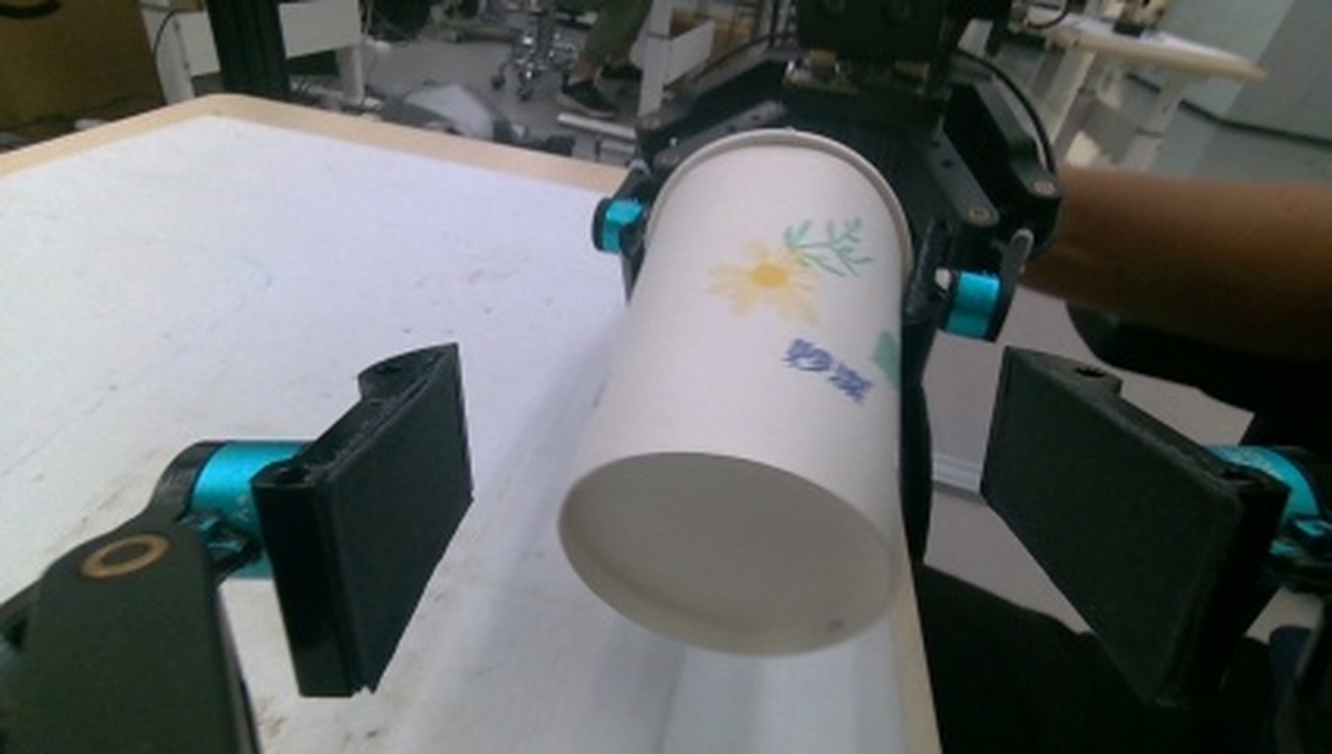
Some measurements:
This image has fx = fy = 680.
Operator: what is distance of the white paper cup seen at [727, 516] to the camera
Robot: 10.0cm
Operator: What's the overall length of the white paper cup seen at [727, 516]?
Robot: 10.2cm
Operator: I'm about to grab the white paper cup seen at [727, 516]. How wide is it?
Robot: 4.8cm
